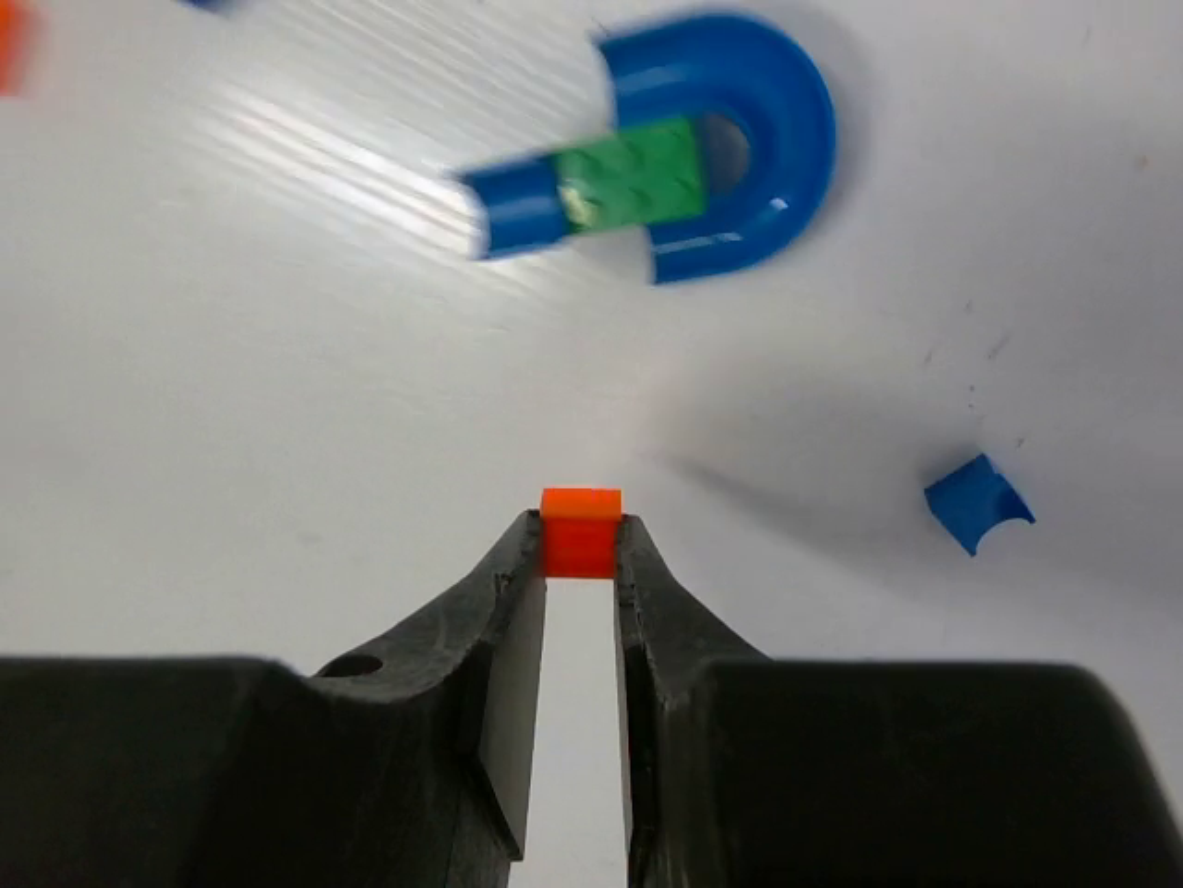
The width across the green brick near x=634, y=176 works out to 0.6 inches.
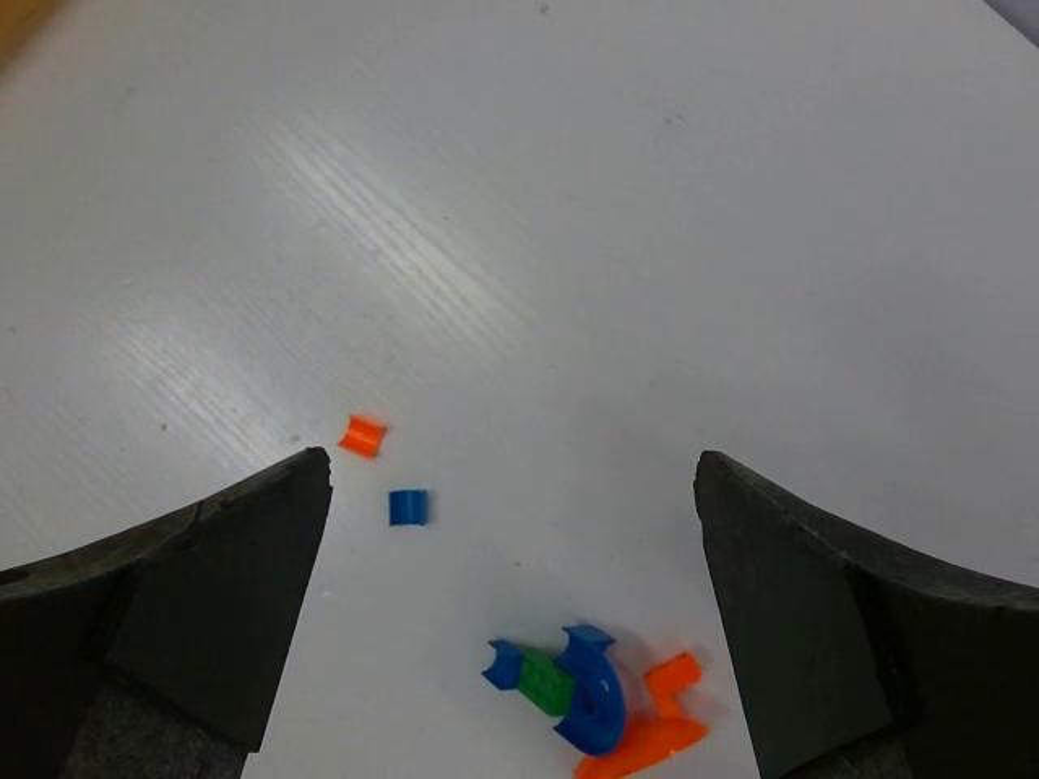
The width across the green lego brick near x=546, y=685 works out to 1.0 inches.
